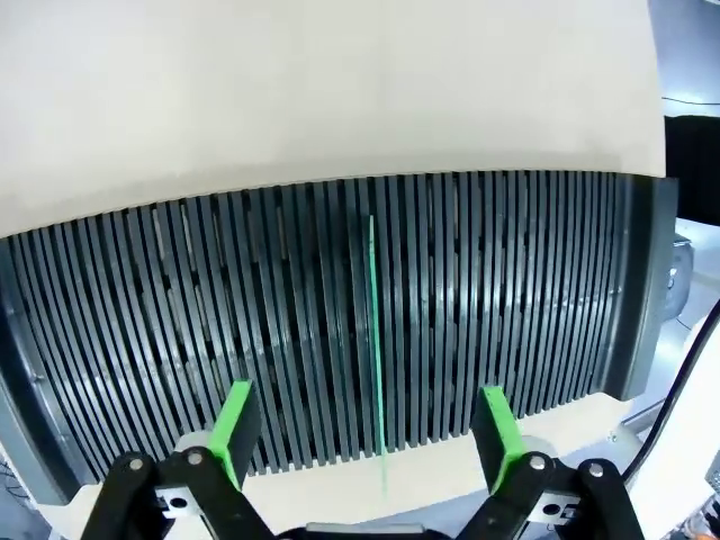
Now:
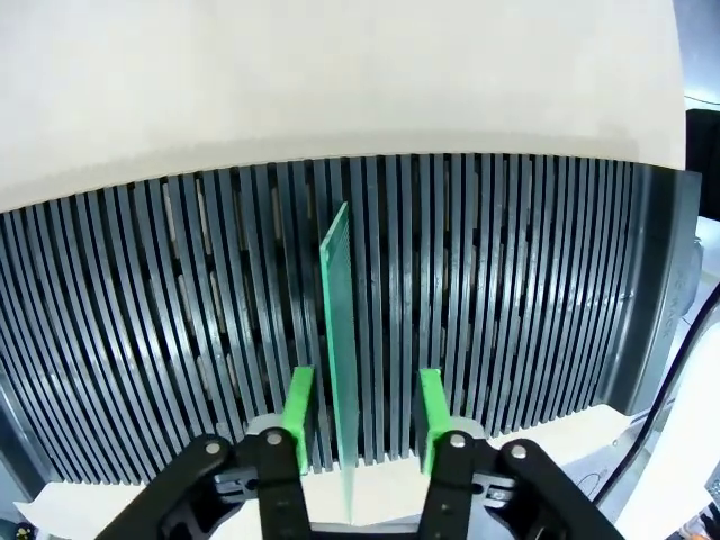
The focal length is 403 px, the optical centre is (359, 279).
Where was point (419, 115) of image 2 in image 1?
[429, 139]
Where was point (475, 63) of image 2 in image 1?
[476, 92]
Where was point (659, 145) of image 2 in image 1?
[640, 156]
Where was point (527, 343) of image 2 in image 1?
[528, 336]
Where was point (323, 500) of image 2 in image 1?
[347, 492]
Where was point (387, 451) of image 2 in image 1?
[408, 439]
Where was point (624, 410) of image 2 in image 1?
[619, 396]
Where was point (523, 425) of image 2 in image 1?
[528, 412]
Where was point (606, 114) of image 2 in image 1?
[591, 130]
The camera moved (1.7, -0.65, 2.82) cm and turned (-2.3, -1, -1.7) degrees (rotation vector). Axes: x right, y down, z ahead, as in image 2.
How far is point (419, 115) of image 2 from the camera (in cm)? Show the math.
In image 1: (429, 139)
Lens distortion: too large to triangulate
Depth ≈ 18.8 cm
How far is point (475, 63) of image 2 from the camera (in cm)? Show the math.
In image 1: (476, 92)
Lens distortion: too large to triangulate
Depth ≈ 18.4 cm
